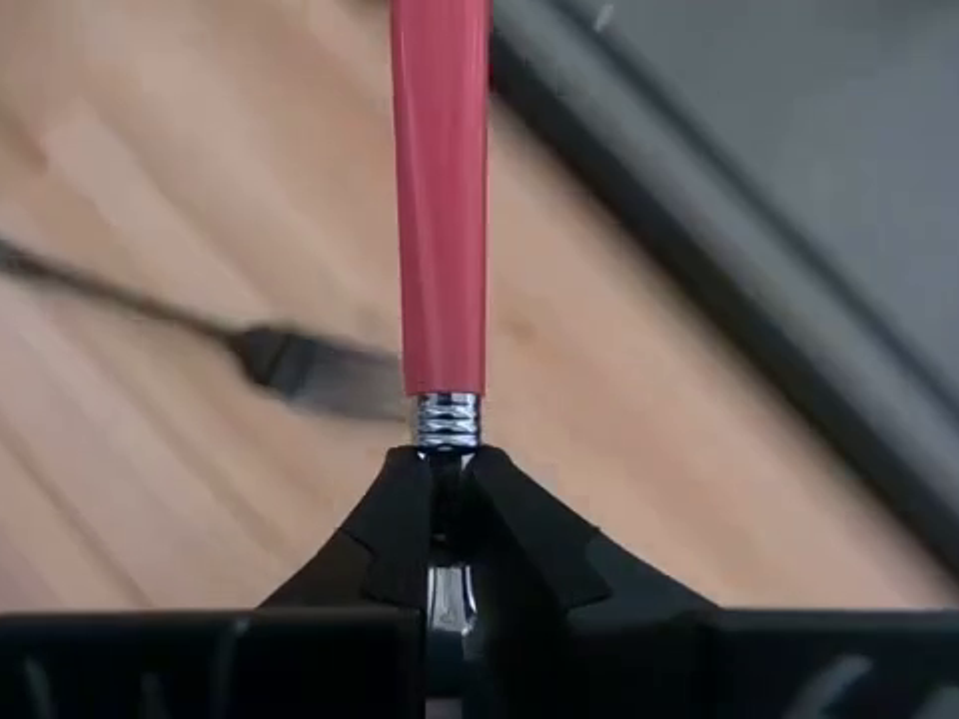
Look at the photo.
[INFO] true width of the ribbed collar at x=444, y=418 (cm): 1.0
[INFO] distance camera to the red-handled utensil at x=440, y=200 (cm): 10.6
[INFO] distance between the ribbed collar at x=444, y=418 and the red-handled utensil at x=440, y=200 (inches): 1.4
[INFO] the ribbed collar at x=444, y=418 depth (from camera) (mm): 100
